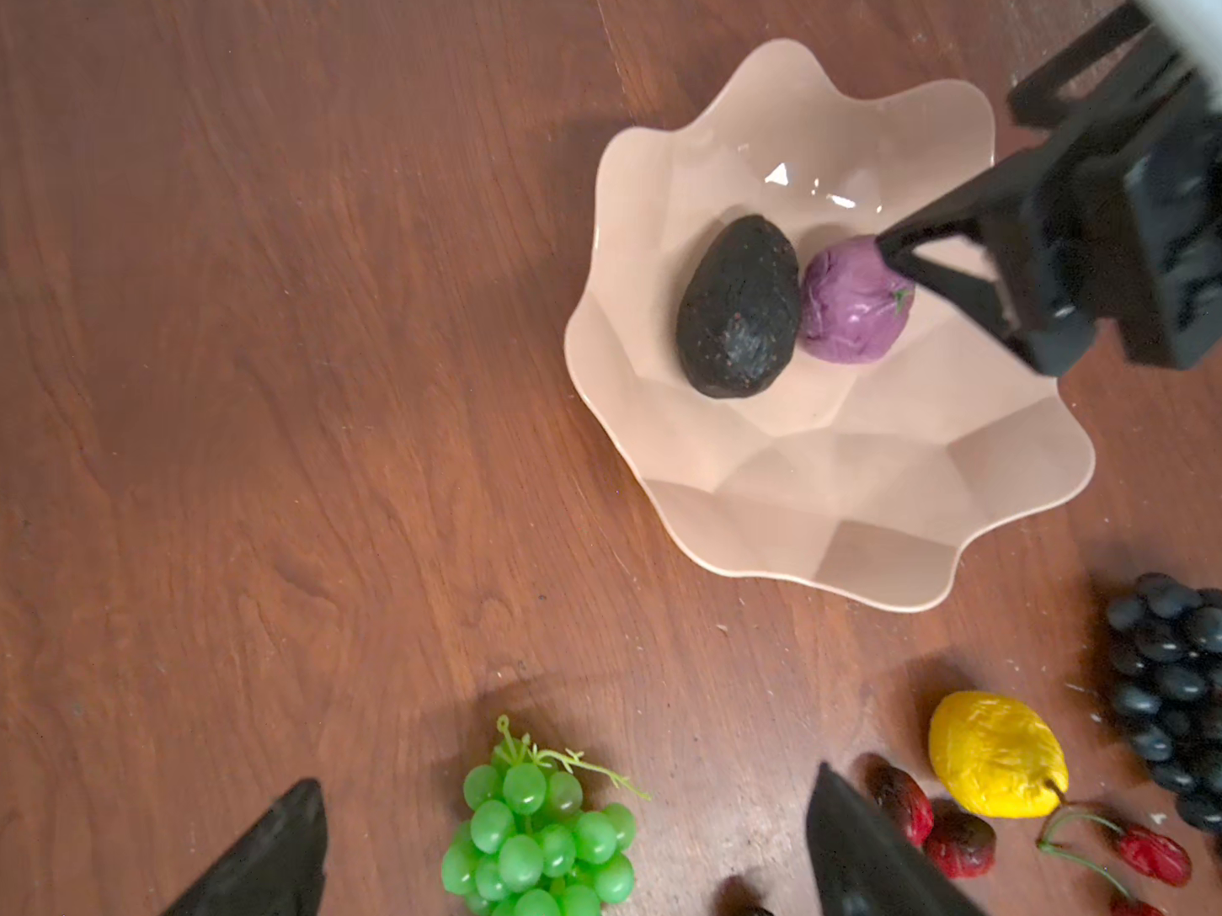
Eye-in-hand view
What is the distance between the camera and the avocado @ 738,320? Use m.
Roughly 0.269 m from the viewpoint.

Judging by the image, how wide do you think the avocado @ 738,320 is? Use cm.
I'd say 5.6 cm.

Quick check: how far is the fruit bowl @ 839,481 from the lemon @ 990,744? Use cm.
13.0 cm

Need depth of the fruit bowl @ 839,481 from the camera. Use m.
I'd say 0.299 m.

